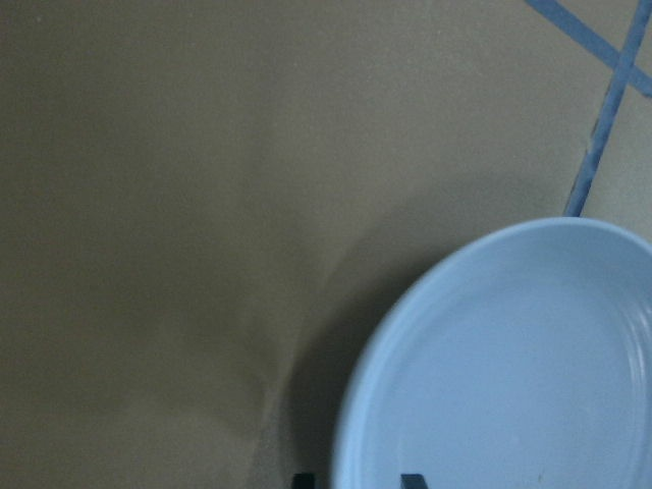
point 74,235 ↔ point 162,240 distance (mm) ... 27
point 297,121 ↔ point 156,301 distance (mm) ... 84
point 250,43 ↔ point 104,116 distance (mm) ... 58
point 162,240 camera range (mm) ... 166
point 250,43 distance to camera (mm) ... 174
